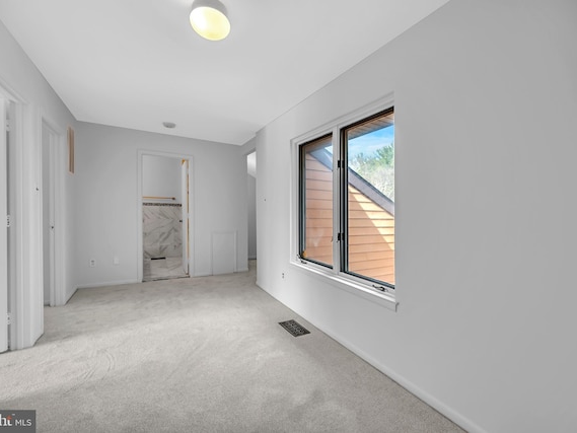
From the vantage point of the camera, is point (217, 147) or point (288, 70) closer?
point (288, 70)

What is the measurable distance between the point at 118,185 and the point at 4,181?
7.37 feet

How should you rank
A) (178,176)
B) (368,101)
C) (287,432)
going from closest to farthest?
(287,432) < (368,101) < (178,176)

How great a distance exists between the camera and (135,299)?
369 cm

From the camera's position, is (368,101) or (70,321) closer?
(368,101)

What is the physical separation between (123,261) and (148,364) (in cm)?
284

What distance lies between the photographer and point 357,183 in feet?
8.39

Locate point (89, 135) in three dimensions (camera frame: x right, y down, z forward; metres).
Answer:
(-2.96, -1.21, 4.22)

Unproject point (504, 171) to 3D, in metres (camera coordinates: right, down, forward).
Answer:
(1.07, -0.22, 1.38)

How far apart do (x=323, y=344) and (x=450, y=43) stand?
7.75 ft

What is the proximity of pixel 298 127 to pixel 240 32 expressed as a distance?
1297 millimetres

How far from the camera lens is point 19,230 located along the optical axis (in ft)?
7.50

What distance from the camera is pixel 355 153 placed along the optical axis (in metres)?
2.56

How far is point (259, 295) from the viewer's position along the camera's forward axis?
388cm

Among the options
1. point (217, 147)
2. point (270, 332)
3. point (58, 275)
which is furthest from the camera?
point (217, 147)

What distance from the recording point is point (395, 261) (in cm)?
199

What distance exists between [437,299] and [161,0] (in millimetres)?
2424

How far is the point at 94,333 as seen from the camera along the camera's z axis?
8.80ft

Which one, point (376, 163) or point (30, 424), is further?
point (376, 163)

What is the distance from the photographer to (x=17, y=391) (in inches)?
70.6

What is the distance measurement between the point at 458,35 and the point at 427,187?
850mm

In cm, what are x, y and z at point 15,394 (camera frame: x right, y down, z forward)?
(-169, 111, 176)

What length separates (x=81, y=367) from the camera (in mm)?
2090
